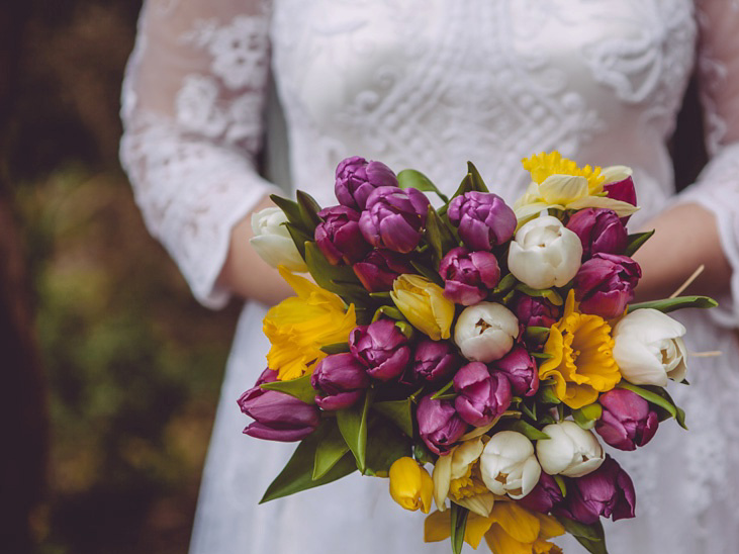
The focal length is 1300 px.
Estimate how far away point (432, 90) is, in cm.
111.9
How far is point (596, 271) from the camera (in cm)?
82.6
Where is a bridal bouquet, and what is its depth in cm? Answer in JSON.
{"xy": [469, 351], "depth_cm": 81.6}
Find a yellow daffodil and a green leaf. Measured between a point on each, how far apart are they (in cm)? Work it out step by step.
Yellow daffodil: at (506, 538), depth ≈ 86.7 cm
Green leaf: at (305, 470), depth ≈ 87.0 cm
Offset across the image ≈ 14.1 cm
Depth offset = 87.0 - 86.7 = 0.3 cm
Distance = √(offset across the image² + depth offset²) = √(14.1² + 0.3²) = 14.1 cm
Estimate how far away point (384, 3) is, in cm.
111.9
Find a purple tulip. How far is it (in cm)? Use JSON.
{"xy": [276, 412], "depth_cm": 83.6}
